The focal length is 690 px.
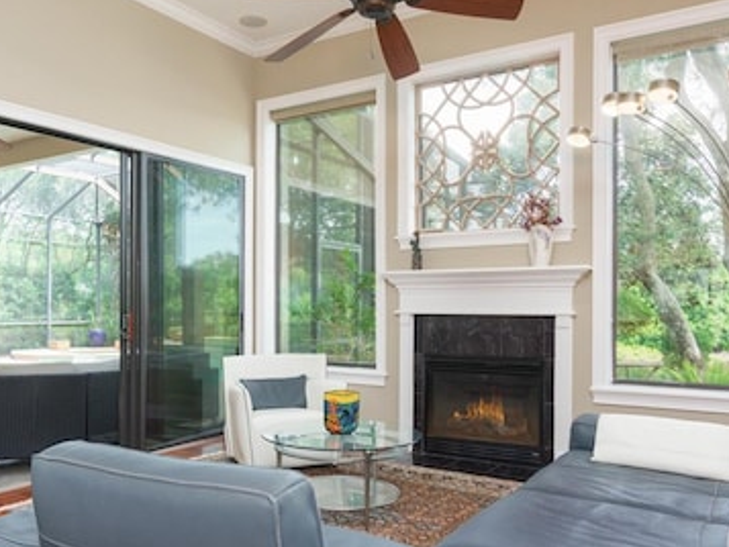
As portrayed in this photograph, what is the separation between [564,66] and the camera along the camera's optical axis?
4653 mm

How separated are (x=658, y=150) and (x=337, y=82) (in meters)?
2.43

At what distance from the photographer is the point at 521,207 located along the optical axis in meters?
4.85

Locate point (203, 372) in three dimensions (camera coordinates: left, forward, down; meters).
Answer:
(1.29, 5.40, 0.79)

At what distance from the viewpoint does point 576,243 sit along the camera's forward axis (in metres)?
4.60

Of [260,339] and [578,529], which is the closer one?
[578,529]

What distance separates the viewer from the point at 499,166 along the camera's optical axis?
498cm

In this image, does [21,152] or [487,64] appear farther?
[21,152]

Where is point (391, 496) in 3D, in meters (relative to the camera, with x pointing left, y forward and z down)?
(-0.14, 3.85, 1.24)

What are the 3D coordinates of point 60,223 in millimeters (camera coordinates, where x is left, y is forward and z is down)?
(4389, 9593, -720)

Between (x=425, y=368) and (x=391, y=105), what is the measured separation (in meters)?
2.02

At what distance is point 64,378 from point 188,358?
1017mm

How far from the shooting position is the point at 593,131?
4.56 m

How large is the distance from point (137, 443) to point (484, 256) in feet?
9.19

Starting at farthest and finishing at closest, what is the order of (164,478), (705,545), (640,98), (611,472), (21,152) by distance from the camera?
1. (21,152)
2. (640,98)
3. (611,472)
4. (705,545)
5. (164,478)

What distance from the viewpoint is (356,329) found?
18.0ft

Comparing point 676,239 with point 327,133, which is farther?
point 327,133

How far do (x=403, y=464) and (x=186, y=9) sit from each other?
3.76 meters

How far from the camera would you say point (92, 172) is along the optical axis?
9132 mm

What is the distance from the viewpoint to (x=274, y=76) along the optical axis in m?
5.87

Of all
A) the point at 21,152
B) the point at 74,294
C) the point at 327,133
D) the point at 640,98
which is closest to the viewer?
the point at 640,98

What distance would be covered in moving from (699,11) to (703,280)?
162cm

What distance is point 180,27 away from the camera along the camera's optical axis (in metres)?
5.22
